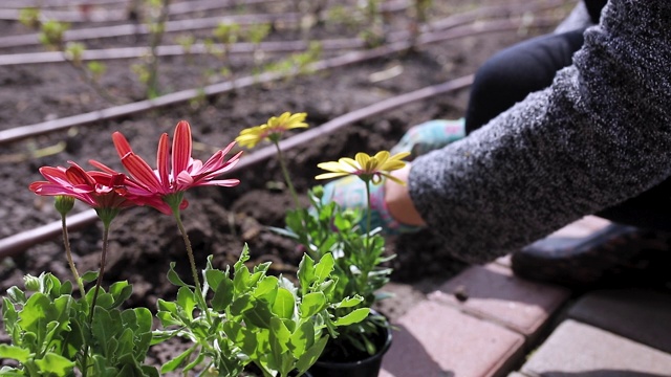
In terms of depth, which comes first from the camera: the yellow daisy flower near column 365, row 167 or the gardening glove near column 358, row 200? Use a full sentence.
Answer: Between the yellow daisy flower near column 365, row 167 and the gardening glove near column 358, row 200, the one that comes first in depth is the yellow daisy flower.
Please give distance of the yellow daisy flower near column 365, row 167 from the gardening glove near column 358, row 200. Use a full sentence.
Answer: Measured in 3D, the distance from the yellow daisy flower near column 365, row 167 to the gardening glove near column 358, row 200 is 0.294 meters.
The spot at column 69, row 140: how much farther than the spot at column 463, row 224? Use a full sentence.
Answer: The distance from the camera to the spot at column 69, row 140 minus the distance to the spot at column 463, row 224 comes out to 0.417 meters.
